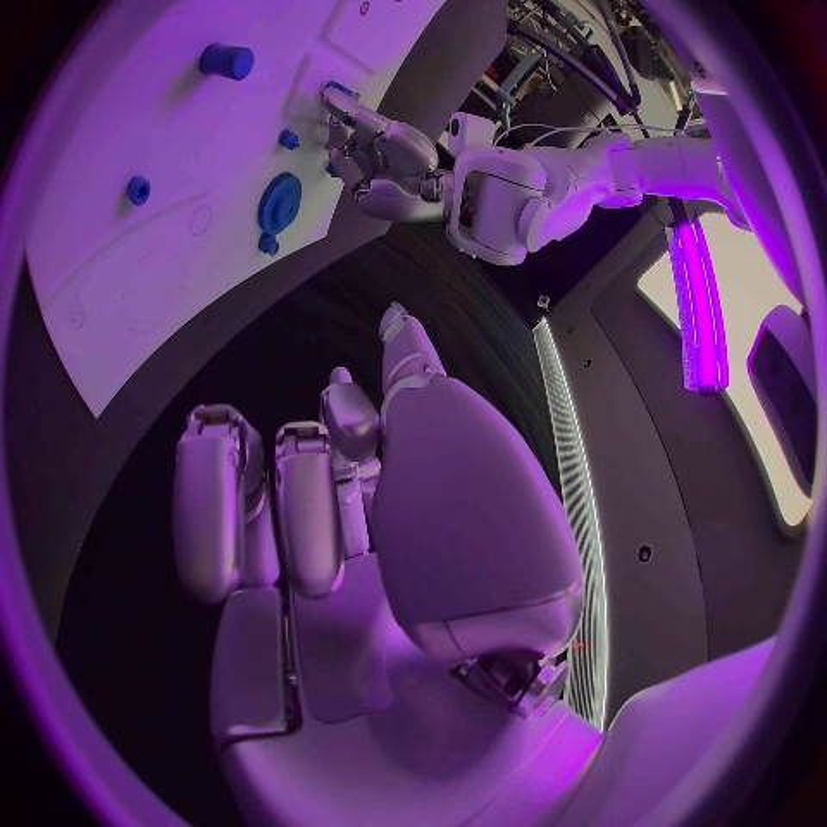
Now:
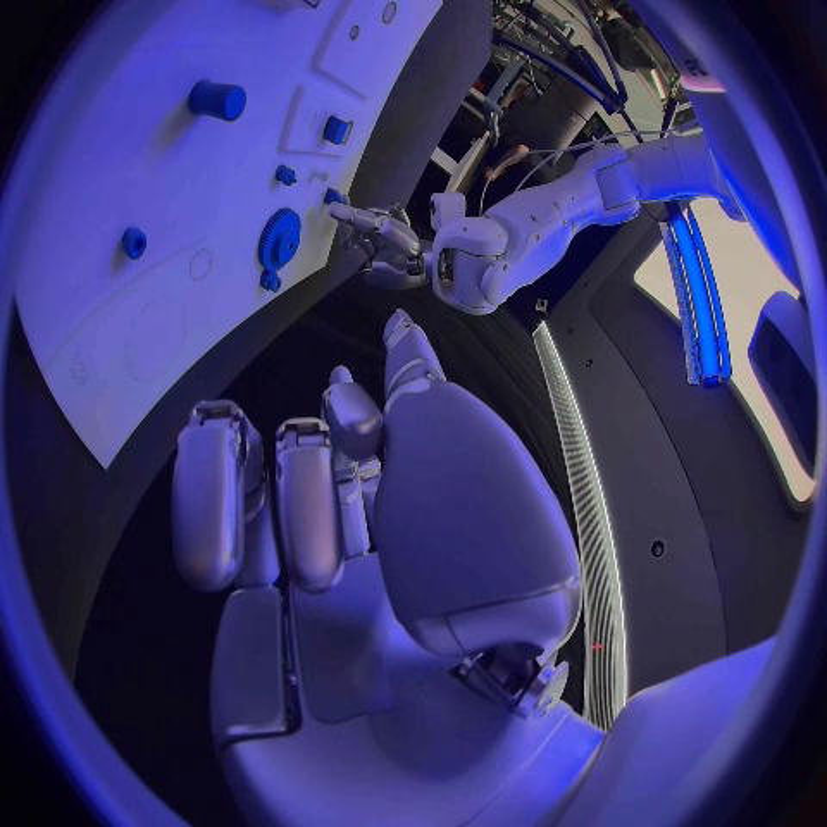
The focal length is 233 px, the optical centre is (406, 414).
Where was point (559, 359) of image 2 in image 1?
[557, 357]
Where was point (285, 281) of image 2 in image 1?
[283, 246]
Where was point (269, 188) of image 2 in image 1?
[272, 151]
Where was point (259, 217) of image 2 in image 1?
[260, 179]
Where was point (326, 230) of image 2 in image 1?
[328, 200]
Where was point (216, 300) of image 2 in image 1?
[213, 257]
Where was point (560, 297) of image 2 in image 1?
[563, 295]
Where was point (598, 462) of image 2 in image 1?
[591, 464]
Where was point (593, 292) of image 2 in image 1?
[596, 294]
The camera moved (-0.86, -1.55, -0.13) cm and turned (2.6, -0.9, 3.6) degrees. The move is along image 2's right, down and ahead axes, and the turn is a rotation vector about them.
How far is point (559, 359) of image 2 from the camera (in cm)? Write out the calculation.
Match in image 1: (557, 357)
Lens distortion: too large to triangulate
Depth ≈ 220.3 cm
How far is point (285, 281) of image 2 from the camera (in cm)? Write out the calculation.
Match in image 1: (283, 246)
Lens distortion: too large to triangulate
Depth ≈ 28.9 cm
